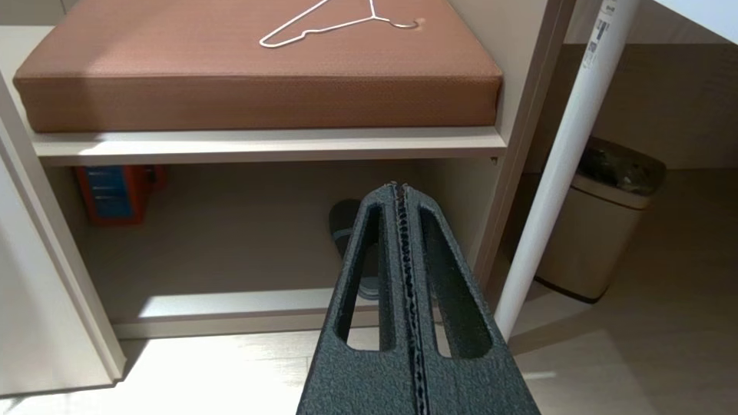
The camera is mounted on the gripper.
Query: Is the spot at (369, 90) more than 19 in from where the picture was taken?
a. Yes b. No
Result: a. Yes
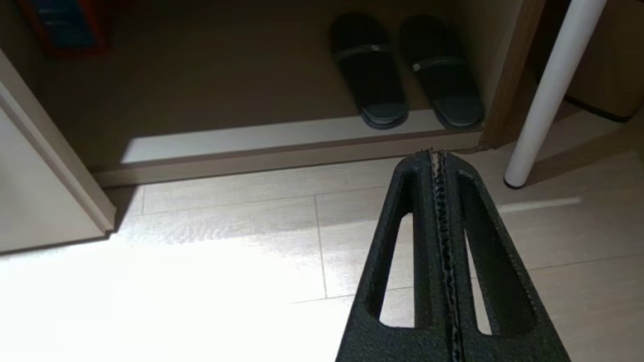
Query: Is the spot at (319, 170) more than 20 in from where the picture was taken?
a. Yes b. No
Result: a. Yes
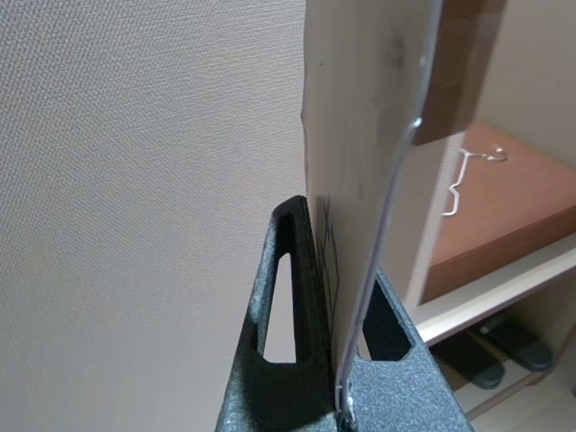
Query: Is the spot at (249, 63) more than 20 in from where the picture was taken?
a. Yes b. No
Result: b. No
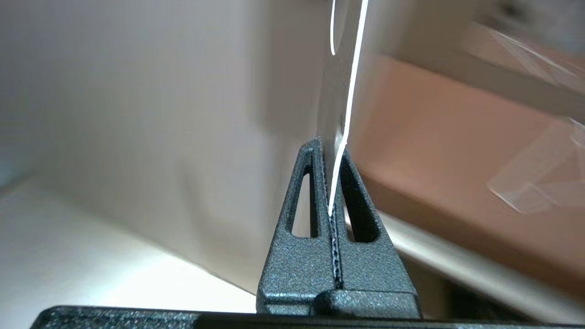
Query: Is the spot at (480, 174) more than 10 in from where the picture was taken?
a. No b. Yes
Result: b. Yes
